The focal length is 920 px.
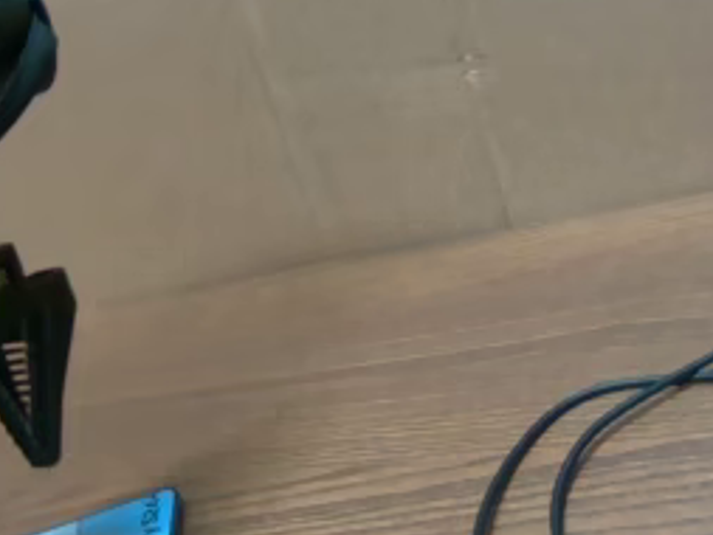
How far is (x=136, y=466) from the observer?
529 millimetres

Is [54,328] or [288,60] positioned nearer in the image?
[54,328]

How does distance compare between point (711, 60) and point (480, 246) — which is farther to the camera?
point (480, 246)

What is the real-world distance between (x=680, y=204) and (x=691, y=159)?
0.029m

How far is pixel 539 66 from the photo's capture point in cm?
58.9

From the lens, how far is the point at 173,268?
76.8 centimetres

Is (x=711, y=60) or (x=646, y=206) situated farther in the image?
(x=646, y=206)

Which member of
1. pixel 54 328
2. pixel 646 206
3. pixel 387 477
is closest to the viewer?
pixel 54 328

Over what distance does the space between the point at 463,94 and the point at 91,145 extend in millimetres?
312

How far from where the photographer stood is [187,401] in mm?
580

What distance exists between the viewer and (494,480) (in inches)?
15.77

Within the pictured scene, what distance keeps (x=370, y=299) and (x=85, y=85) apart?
0.292 metres

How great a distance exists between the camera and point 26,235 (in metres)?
0.810

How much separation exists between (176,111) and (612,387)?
0.410m

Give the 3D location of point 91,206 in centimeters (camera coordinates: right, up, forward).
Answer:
(-22.2, 5.1, 76.9)

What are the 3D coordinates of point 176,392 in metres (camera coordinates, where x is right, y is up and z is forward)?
(-0.118, -0.082, 0.598)

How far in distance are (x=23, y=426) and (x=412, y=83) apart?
35.3cm

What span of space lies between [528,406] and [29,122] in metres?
0.502

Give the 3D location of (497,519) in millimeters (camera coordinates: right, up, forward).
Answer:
(59, -105, 381)

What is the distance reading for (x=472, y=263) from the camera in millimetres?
612

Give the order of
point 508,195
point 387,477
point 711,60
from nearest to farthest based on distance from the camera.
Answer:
1. point 387,477
2. point 711,60
3. point 508,195

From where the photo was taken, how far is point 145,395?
2.004ft

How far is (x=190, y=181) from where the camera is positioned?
72.4 centimetres
